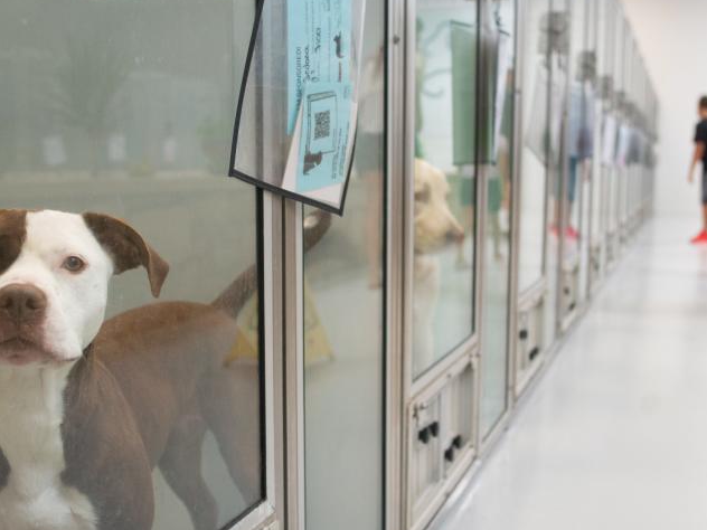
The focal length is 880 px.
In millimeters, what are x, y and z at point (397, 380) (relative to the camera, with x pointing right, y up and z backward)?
(86, -225, -1699)

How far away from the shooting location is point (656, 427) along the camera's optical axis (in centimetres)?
282

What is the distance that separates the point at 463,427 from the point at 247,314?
1313 millimetres

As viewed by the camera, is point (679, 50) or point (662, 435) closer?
point (662, 435)

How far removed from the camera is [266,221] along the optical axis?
1158 mm

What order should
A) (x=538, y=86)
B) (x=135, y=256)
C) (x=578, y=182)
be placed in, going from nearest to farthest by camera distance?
(x=135, y=256), (x=538, y=86), (x=578, y=182)

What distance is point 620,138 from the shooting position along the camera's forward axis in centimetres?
667

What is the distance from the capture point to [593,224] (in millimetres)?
5360

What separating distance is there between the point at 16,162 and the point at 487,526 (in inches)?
62.7

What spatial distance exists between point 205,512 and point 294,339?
27 centimetres

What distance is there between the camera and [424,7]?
1903 mm

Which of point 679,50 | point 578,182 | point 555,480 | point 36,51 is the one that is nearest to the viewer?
point 36,51

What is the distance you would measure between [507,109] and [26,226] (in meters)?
2.20

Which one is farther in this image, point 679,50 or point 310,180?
point 679,50

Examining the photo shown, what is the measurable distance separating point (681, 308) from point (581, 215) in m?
0.92

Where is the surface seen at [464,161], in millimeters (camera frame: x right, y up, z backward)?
(292, 271, -2298)

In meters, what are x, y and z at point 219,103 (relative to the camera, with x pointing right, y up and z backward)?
(-0.16, 0.19, -1.05)

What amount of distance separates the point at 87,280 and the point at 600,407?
2.53 m

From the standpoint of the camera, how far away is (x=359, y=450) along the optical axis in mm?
1579

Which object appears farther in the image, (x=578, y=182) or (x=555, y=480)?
(x=578, y=182)

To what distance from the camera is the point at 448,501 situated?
215cm

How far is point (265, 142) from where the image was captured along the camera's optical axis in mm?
1117

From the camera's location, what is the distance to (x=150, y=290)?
3.13ft
